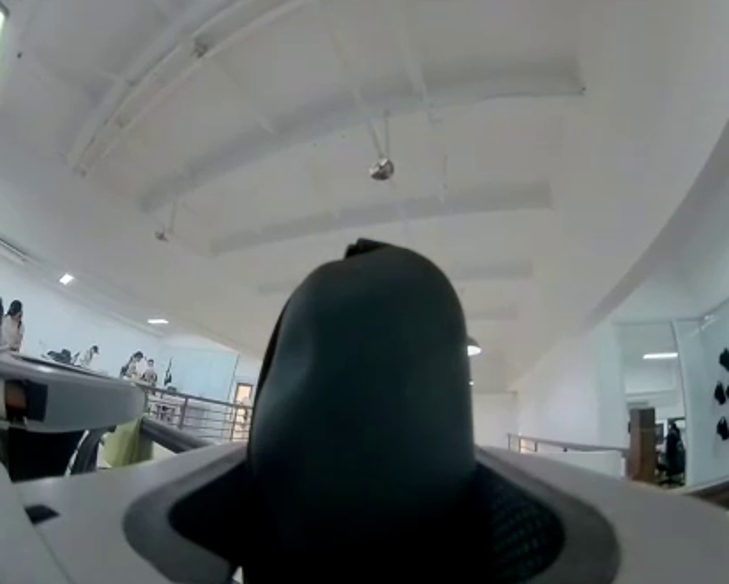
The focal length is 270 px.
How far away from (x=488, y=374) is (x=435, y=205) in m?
5.34

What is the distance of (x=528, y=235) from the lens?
11.535ft

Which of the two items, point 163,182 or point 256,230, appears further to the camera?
point 256,230

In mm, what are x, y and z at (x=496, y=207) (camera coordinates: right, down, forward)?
(1676, -1099, 3137)

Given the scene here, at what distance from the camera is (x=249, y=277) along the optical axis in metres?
5.68

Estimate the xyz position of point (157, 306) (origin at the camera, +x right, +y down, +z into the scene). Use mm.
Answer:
(-3726, 195, 4098)

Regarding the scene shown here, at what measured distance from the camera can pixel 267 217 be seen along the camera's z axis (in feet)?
13.20

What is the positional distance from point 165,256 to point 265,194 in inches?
92.77

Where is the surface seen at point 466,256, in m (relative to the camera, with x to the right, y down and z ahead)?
(1.679, -0.595, 4.214)

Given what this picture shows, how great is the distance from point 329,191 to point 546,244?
3064 mm

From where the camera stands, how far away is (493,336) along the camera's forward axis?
603.3 centimetres

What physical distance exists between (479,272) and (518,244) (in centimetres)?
90.4

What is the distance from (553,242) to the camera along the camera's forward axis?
3.02 meters

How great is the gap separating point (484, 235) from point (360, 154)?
2.10 m

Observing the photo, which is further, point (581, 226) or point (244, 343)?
point (244, 343)

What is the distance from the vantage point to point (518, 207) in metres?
3.04

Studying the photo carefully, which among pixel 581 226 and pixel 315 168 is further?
pixel 315 168

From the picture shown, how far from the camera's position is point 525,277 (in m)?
4.15

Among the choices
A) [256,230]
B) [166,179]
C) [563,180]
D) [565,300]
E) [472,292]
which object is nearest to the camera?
[563,180]

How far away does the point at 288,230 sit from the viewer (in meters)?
4.21

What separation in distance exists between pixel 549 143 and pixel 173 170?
455.8cm

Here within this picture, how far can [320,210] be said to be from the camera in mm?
3781

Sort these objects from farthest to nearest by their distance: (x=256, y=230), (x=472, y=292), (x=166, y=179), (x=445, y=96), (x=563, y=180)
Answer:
(x=472, y=292)
(x=256, y=230)
(x=166, y=179)
(x=563, y=180)
(x=445, y=96)
